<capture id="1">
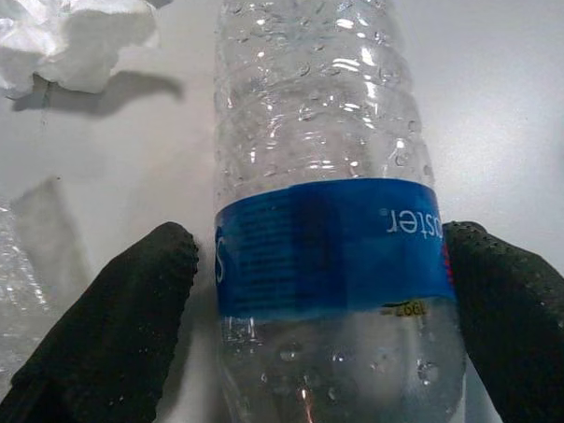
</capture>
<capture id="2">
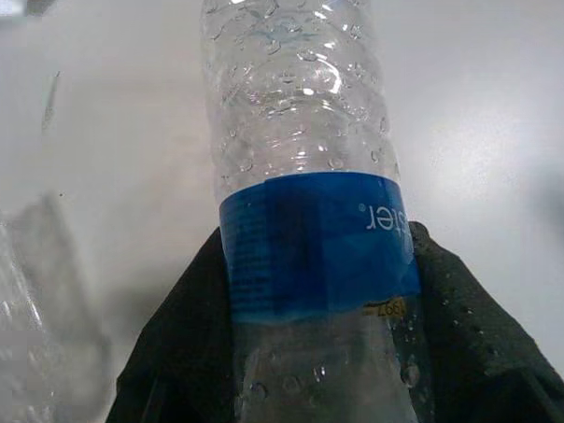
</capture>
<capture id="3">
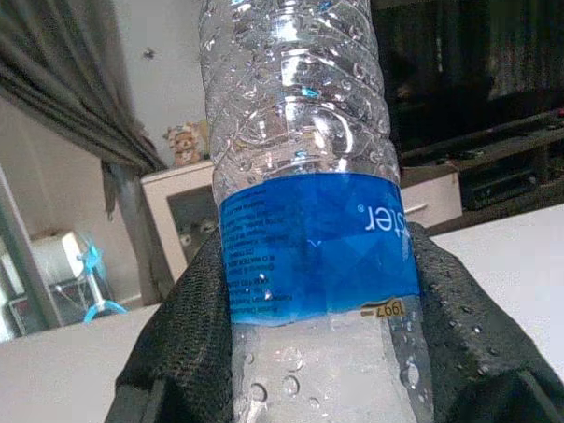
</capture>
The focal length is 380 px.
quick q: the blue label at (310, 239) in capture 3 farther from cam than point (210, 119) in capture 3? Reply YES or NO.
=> NO
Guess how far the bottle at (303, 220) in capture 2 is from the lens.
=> Around 2.7 in
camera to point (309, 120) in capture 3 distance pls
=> Around 3.1 in
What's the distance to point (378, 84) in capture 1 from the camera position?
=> Around 3.6 in
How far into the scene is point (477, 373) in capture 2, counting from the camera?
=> Around 2.4 in
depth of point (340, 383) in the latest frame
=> Around 2.6 in
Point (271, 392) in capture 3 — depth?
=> Around 2.7 in
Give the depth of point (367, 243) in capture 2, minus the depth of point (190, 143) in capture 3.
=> -50.0 in
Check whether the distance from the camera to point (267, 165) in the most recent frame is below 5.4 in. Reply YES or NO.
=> YES
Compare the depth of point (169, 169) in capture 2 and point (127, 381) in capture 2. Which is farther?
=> Point (169, 169) in capture 2
